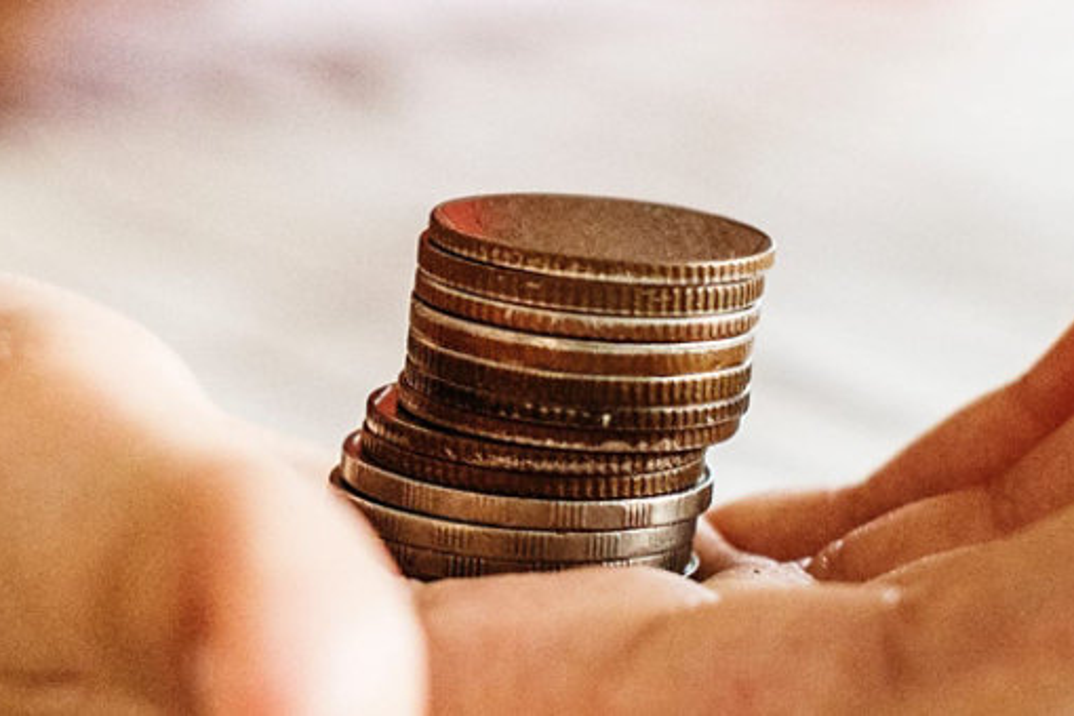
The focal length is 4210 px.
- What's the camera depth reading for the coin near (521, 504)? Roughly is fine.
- approx. 26 cm
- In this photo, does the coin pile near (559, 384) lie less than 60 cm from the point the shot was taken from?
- yes
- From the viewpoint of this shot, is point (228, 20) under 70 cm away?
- yes
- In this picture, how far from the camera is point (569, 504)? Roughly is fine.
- approx. 26 cm
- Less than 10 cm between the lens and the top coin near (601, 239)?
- no
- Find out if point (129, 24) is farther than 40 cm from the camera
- yes
